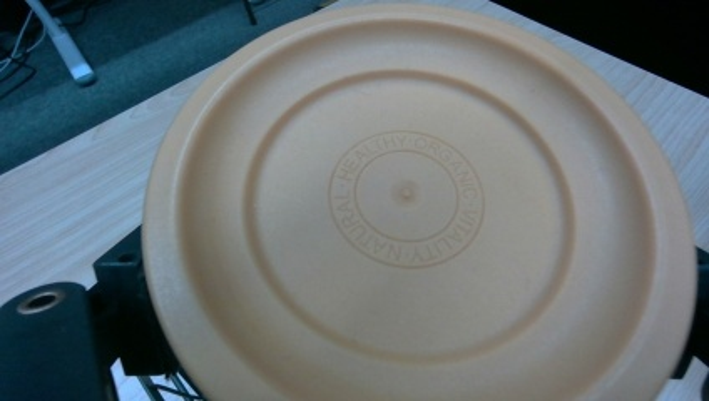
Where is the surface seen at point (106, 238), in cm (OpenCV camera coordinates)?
(-20.7, 3.1, 30.0)

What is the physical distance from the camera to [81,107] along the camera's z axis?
1328 mm

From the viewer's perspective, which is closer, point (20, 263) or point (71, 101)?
point (20, 263)

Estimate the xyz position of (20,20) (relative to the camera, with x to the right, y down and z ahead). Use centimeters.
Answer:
(-146.3, -79.0, 158.6)

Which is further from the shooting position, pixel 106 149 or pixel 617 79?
pixel 617 79

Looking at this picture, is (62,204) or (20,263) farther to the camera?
(62,204)

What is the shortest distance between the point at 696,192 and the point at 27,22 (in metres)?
2.289

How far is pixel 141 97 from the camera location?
4.434 ft

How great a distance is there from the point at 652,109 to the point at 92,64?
1.822 m

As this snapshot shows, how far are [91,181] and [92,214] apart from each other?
4.0 centimetres

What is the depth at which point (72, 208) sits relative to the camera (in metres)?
0.319

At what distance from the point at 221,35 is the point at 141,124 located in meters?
1.375

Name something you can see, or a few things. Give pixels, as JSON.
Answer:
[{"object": "plate", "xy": [410, 201]}]

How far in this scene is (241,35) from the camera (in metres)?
1.539

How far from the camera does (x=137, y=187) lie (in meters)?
0.328

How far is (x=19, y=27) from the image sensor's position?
1.600 meters

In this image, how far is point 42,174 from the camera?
340 millimetres

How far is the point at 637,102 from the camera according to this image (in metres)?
0.363
